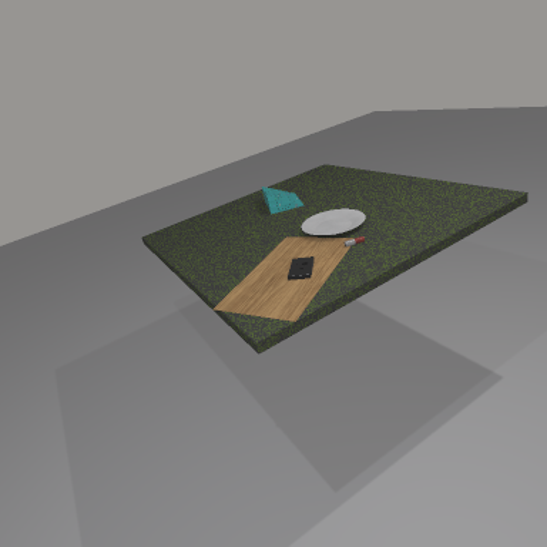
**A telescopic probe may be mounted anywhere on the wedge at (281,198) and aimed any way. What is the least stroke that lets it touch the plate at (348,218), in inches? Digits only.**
6.0

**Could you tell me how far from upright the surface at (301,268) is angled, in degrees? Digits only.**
89

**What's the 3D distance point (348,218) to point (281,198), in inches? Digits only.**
11.4

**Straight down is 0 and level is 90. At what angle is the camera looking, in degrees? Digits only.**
62

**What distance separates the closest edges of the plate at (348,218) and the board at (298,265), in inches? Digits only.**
4.1

